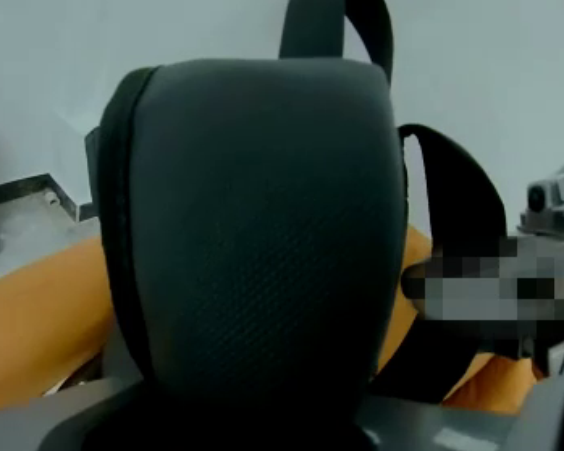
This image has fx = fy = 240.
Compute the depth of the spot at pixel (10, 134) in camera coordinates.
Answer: 0.512 metres
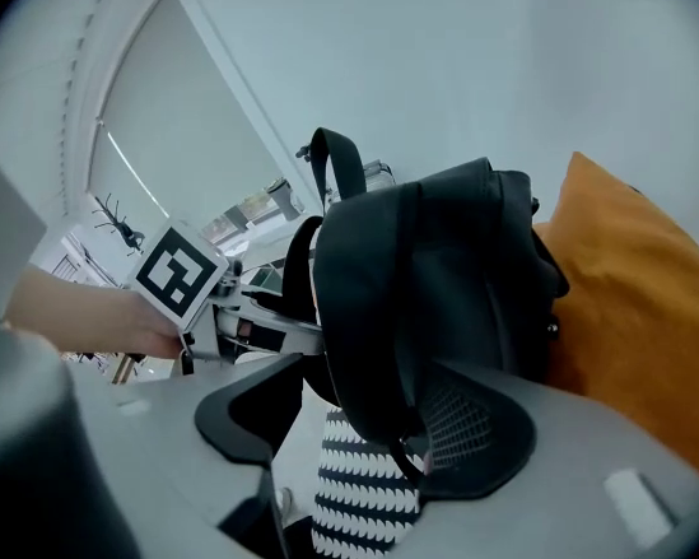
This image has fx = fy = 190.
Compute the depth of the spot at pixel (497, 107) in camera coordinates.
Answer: 0.490 metres
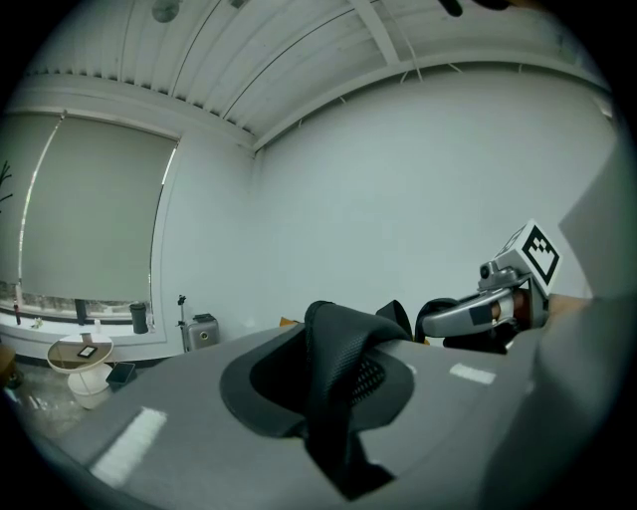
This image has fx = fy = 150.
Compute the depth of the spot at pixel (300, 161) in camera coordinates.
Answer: 1.424 metres
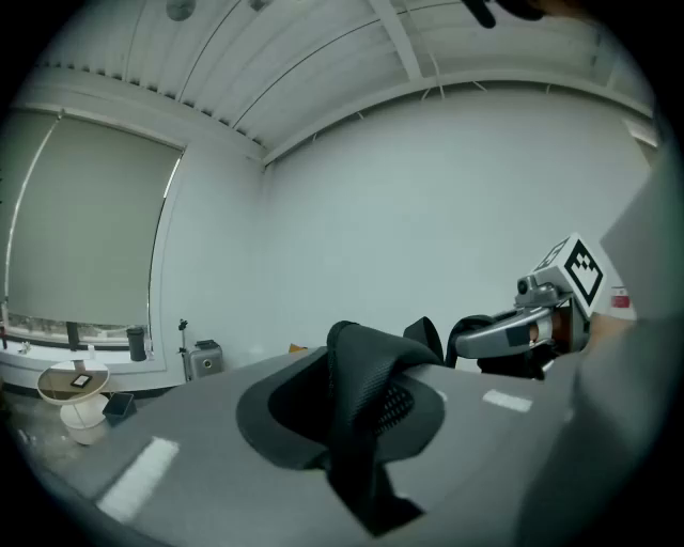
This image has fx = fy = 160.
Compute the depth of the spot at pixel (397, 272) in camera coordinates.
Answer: 0.972 metres
